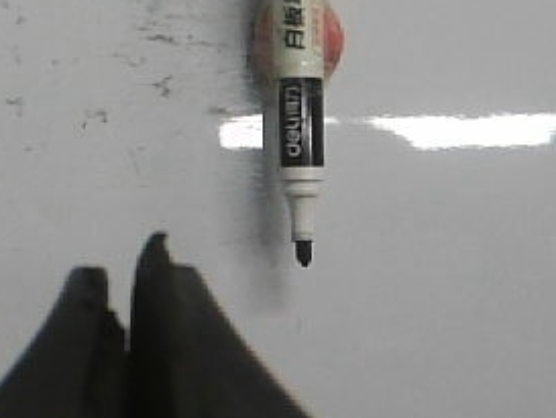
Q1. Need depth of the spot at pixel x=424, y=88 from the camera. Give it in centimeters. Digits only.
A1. 34.7

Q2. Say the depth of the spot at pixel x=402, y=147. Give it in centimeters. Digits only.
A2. 34.6

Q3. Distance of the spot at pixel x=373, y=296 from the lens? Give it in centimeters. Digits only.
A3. 34.6

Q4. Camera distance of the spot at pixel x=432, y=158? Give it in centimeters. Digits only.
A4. 34.8

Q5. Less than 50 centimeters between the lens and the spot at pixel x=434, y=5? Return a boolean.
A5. True

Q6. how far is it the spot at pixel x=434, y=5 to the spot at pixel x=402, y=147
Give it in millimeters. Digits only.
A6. 50

